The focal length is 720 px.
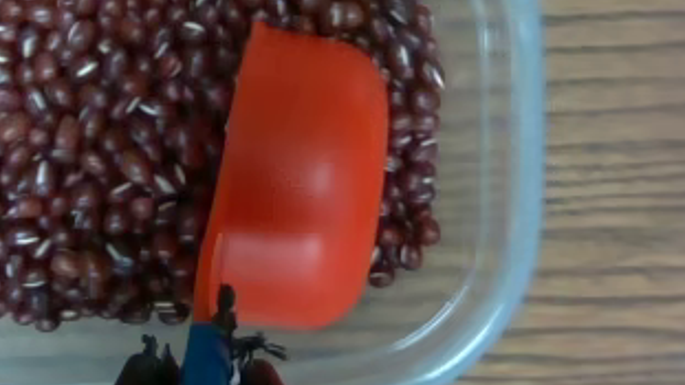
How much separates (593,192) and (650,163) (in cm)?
2.1

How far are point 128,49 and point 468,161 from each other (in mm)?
114

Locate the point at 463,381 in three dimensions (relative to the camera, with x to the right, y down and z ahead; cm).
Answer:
(3.7, 6.0, 24.4)

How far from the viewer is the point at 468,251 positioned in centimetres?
23.6

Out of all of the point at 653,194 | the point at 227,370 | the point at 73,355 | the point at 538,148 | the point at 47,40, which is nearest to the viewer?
the point at 227,370

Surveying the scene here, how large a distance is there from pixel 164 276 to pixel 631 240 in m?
0.16

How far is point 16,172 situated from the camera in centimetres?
15.1

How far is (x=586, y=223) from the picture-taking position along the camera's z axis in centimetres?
24.6

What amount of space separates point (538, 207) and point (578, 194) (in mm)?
18

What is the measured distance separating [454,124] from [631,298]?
8.7 centimetres

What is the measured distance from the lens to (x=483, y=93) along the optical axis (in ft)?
0.73

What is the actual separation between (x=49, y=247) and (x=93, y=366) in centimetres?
6.7

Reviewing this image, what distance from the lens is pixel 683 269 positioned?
0.26m

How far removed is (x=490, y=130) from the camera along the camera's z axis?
0.23 m

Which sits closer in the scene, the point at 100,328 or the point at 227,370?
the point at 227,370

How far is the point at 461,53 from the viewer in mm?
217

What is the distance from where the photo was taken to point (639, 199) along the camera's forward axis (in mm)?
250

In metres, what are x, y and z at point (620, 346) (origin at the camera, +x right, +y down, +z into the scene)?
(0.089, 0.050, 0.258)

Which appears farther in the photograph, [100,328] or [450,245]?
[450,245]

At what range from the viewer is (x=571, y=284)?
0.25m

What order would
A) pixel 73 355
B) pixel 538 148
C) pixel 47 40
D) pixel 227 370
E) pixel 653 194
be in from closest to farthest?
pixel 227 370 → pixel 47 40 → pixel 73 355 → pixel 538 148 → pixel 653 194

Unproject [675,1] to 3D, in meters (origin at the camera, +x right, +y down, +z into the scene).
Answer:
(0.104, -0.061, 0.241)
